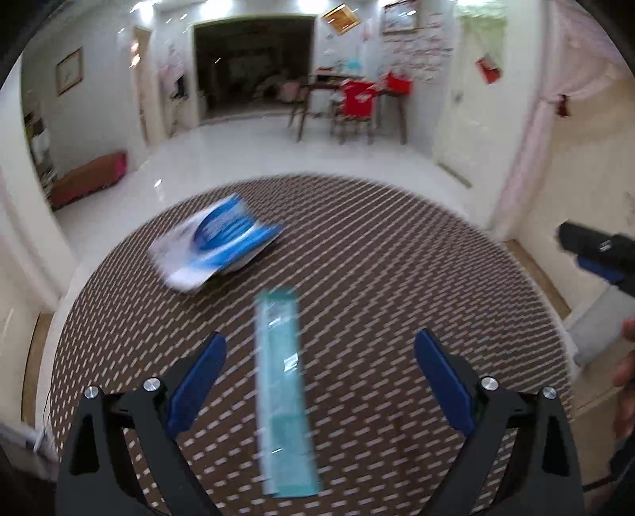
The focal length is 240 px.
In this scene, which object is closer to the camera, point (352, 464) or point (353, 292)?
point (352, 464)

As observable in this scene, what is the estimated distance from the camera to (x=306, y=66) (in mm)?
3526

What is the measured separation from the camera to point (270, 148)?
2428 millimetres

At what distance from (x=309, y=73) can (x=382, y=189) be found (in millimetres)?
4313

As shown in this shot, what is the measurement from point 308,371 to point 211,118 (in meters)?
4.791

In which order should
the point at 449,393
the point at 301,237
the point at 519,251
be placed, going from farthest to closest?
the point at 519,251 > the point at 301,237 > the point at 449,393

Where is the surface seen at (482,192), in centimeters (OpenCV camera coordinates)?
(123.2, -55.5, 150.4)

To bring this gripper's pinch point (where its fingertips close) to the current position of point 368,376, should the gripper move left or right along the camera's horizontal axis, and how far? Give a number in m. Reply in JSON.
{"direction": "right", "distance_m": 0.033}

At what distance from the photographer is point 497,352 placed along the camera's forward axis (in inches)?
6.27

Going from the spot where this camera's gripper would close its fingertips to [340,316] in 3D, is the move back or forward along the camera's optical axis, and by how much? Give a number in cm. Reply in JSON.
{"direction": "forward", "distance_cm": 6.2}

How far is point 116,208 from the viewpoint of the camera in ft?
5.216

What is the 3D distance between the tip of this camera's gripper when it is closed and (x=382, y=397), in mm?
66

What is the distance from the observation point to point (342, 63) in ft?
10.381

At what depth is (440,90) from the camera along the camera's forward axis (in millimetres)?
1940

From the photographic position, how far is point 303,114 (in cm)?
240.5

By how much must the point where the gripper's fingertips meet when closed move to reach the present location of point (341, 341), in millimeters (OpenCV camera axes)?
(16, 21, 45)

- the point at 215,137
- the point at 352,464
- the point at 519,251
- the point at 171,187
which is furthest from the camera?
the point at 215,137

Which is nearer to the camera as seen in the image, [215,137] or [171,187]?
[171,187]

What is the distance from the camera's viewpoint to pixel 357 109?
230.8cm

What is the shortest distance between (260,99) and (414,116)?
3432mm

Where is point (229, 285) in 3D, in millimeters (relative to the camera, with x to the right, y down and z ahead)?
(-81, 18, 206)

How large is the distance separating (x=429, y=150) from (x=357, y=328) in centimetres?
297.7

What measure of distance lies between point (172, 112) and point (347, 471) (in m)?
4.602

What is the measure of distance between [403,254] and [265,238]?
143 mm

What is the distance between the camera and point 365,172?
2066 millimetres

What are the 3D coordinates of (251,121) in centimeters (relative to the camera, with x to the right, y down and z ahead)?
(-114.1, -239.4, 345.0)

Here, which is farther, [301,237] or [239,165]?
[239,165]
